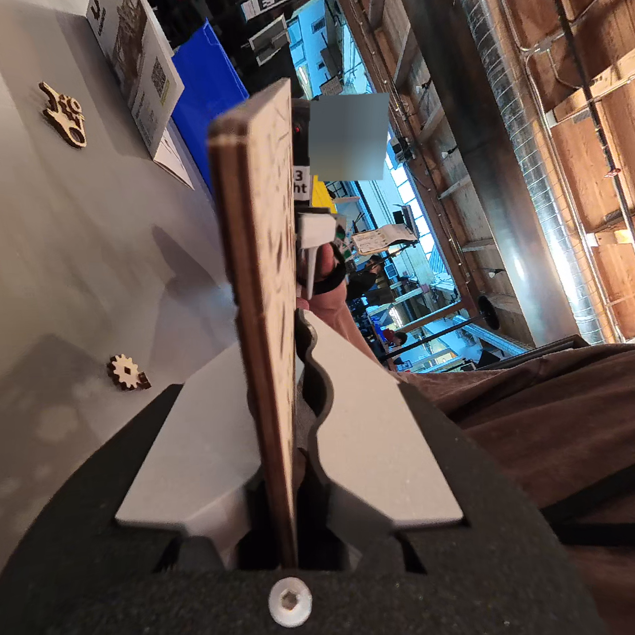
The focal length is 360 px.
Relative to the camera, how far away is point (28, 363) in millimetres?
136

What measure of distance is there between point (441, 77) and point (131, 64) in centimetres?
476.7

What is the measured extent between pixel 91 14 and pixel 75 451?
452 mm

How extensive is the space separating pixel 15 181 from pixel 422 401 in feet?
0.721

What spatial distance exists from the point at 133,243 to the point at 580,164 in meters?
4.727

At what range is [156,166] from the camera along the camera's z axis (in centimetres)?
37.5

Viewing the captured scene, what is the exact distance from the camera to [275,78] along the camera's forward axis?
2.318m

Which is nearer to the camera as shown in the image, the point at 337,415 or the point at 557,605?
the point at 557,605

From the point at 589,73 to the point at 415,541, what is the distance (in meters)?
4.667

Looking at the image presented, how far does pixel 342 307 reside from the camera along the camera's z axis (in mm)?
411

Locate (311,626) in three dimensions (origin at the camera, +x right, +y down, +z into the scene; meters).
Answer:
(-0.001, 0.041, 0.043)

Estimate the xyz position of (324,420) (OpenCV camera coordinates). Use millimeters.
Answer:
(1, 26, 85)

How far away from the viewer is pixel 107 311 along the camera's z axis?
0.643 feet

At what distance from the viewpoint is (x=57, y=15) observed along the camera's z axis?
32.2 centimetres

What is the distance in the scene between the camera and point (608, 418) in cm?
33.5

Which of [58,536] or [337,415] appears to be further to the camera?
[337,415]

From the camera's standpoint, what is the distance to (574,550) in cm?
26.4

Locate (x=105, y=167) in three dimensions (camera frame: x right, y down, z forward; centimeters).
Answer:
(-16.3, -11.1, 27.5)

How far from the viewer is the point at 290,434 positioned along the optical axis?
80mm

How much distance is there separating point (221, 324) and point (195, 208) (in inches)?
6.79
